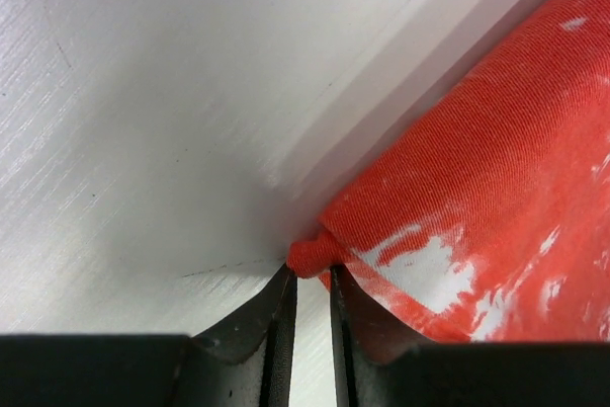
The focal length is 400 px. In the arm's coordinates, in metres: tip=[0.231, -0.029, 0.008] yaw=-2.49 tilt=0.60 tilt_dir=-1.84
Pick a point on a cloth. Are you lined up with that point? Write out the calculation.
Cloth: at (486, 230)
Going straight down, the gripper lands at: (308, 266)
Error right in the picture ~ 0.046 m
Error up in the picture ~ 0.021 m
Picture right, in the arm's axes = (cos(yaw), sin(yaw)) = (cos(-2.49), sin(-2.49)) = (-0.795, -0.606)
Picture up, in the arm's axes = (-sin(yaw), cos(yaw)) = (0.606, -0.795)
Move = error right * picture right + error up * picture up = 0.046 * (-0.795, -0.606) + 0.021 * (0.606, -0.795) = (-0.024, -0.045) m
Target = tip + move = (0.231, -0.029) + (-0.024, -0.045) = (0.207, -0.074) m
Distance to move = sqrt((-0.024)**2 + (-0.045)**2) = 0.051 m
Lined up (within 0.02 m)? 0.051 >= 0.02, so no
